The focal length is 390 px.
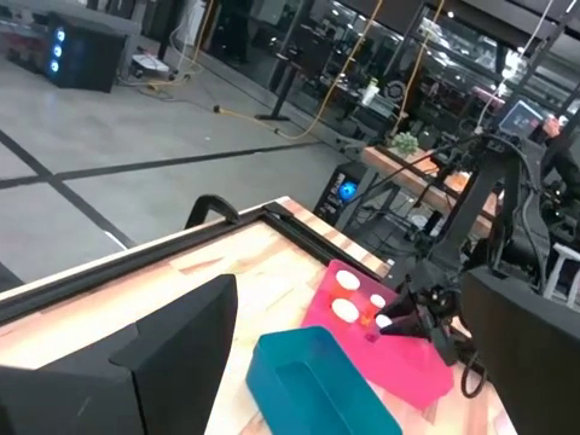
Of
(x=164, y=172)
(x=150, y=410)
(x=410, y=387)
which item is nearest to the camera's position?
(x=150, y=410)

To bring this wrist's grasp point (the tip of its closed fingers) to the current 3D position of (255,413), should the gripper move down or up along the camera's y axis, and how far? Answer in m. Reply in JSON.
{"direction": "down", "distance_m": 0.223}

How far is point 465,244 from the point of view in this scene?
73.8 cm

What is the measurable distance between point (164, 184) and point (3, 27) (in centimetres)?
188.2

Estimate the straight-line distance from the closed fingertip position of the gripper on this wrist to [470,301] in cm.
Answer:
3.2

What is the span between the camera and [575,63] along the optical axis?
3.695m

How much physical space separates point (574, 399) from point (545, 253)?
552mm

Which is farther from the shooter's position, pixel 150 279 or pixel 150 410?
pixel 150 279

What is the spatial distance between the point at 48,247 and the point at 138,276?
140.5 cm

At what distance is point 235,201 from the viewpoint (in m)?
2.824

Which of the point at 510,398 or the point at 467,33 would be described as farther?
the point at 467,33

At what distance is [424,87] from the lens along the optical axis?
4.046 metres

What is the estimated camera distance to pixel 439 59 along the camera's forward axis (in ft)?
13.151

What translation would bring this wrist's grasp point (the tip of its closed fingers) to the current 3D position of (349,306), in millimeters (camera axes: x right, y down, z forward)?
(84, 128, 537)

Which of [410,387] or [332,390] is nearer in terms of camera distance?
[332,390]

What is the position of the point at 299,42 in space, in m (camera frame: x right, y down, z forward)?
(0.099, -1.823, 4.092)

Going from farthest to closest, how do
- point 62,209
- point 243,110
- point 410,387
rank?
point 243,110
point 62,209
point 410,387

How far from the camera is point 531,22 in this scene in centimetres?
375.5

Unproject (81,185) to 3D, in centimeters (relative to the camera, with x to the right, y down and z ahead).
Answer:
(-114.2, -17.5, 220.7)

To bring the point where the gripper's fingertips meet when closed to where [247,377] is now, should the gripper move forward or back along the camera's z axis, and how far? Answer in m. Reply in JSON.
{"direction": "forward", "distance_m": 0.399}

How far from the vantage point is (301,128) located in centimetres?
516.9

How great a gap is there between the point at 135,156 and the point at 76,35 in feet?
3.746

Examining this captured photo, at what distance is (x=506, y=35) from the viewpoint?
12.658 ft

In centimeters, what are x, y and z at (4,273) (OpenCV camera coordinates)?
(-57.2, 11.3, 81.0)

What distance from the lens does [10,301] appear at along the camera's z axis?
46.2cm

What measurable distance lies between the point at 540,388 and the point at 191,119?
13.045 feet

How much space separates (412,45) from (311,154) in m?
1.582
